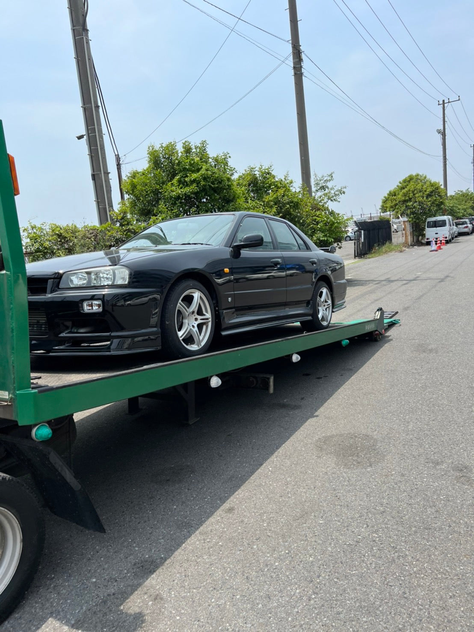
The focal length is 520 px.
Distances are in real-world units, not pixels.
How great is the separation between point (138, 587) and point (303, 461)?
1737mm

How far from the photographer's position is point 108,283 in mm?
3576

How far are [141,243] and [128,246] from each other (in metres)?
0.16

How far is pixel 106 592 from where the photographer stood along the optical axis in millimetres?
2613

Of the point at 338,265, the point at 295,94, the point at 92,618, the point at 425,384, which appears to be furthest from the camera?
the point at 295,94

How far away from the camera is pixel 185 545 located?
299 cm

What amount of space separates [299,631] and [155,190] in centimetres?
948

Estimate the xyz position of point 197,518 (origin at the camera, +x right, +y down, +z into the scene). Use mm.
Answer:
(-253, 1284, 3281)

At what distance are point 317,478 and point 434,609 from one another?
142cm

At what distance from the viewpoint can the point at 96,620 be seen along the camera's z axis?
2.41m

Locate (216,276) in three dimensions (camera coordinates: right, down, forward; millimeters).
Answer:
(-176, -336, 4398)

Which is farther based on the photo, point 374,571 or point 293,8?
point 293,8

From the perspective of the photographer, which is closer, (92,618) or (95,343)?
(92,618)

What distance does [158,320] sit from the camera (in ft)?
12.3

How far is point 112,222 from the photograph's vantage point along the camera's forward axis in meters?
10.6

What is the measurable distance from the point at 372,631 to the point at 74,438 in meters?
2.01

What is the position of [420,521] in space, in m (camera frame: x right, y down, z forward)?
(1.09, 1.22, 3.08)

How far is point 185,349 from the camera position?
397 cm

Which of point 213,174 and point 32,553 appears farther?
point 213,174

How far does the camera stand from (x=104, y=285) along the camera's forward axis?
3.55 m

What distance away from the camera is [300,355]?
7559mm

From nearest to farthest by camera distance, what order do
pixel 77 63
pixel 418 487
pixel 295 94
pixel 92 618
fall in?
pixel 92 618
pixel 418 487
pixel 77 63
pixel 295 94

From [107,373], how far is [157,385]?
350 millimetres
